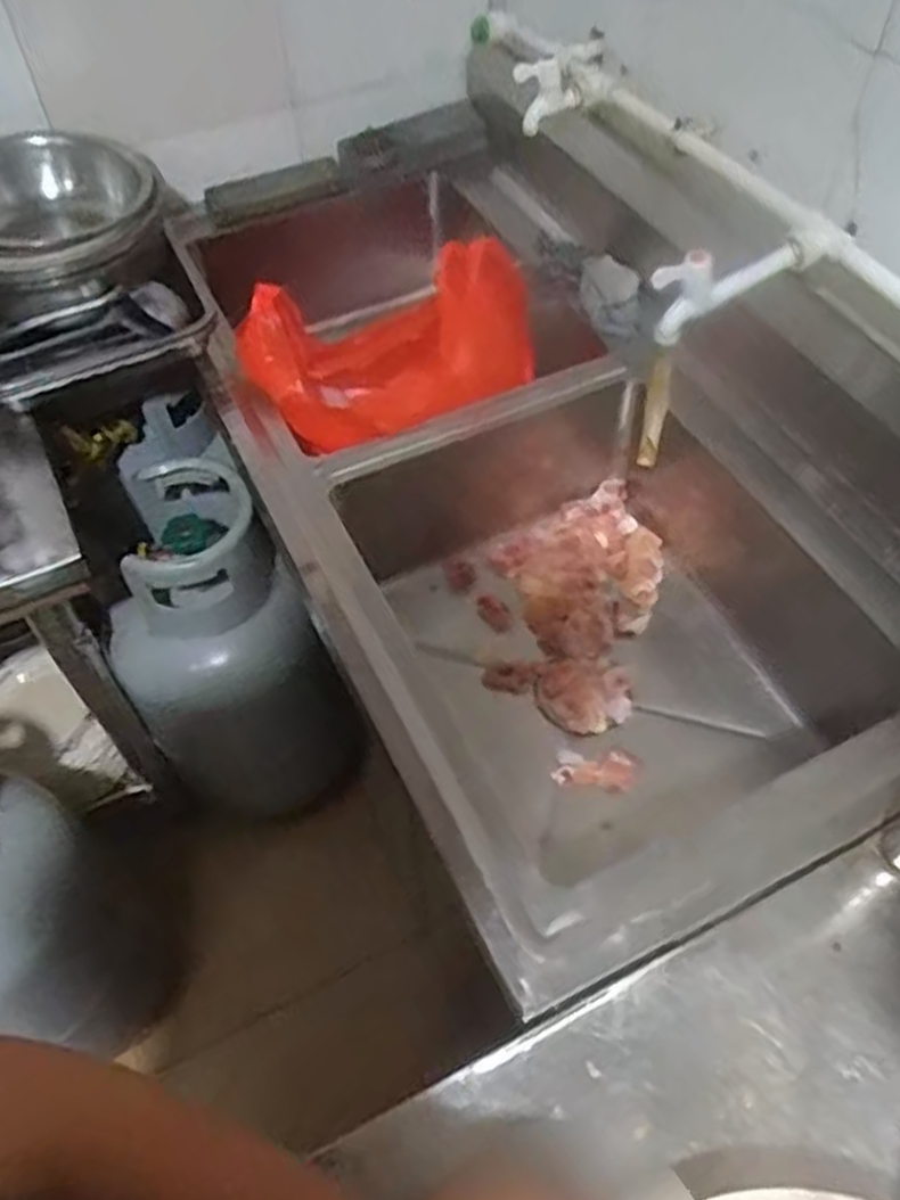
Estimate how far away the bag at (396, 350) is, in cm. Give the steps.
Opposite edges: (244, 374), (529, 310)
Real size ≈ 35.5 cm
Apparent size = sqrt((529 - 244)^2 + (374 - 310)^2) = 292 px
Focal length ≈ 880 px
Distance = focal length * real size / apparent size = 880 * 35.5 / 292 = 107.0 cm
